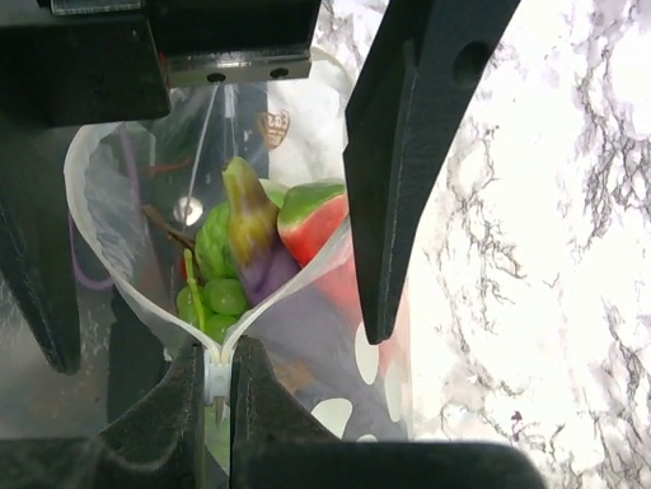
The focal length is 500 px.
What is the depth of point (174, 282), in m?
0.25
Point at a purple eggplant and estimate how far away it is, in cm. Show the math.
Pixel: (266, 265)
Endpoints: (228, 238), (276, 220)
Span in pixels = √((276 − 228)² + (238 − 220)²) = 51 px
Physical span ≈ 2.2 cm
Distance = focal length × physical span / span in pixels = 500 × 2.2 / 51 = 21.6 cm
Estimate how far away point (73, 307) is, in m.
0.15
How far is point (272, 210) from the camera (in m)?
0.22
